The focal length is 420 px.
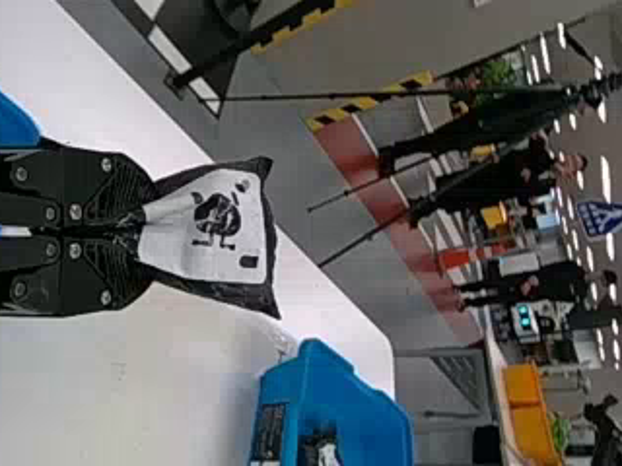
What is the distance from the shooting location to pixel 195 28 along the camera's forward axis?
6.291 feet

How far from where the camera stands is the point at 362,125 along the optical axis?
3.661 meters

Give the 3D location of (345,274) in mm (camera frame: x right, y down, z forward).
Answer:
(217, 274, 2770)

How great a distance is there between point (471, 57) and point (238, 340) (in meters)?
2.321

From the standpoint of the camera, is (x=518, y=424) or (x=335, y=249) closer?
(x=518, y=424)

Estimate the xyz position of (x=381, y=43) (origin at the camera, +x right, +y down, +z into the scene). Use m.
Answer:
(0.379, -1.024, 2.278)

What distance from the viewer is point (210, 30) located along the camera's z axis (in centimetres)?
203.4

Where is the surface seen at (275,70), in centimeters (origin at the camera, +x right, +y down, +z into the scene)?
(-21.5, -95.7, 246.2)

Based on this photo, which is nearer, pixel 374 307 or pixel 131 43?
pixel 131 43

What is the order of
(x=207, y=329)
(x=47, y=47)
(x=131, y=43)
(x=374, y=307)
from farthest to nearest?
1. (x=374, y=307)
2. (x=131, y=43)
3. (x=207, y=329)
4. (x=47, y=47)

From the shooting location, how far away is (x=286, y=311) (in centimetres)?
56.6

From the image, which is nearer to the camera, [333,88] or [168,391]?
[168,391]

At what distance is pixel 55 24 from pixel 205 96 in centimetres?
160.2

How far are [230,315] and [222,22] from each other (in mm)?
2086

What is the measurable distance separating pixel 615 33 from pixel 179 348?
6.586 metres

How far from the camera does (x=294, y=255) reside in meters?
0.621

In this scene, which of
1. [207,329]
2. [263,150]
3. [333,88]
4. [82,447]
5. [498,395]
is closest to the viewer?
[82,447]

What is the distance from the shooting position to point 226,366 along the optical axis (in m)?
0.437

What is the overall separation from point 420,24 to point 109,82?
2.150m

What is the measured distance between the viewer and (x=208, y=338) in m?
0.426

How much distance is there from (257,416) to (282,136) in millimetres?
2120

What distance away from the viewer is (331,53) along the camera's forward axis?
7.705 ft

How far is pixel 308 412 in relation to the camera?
0.552 m
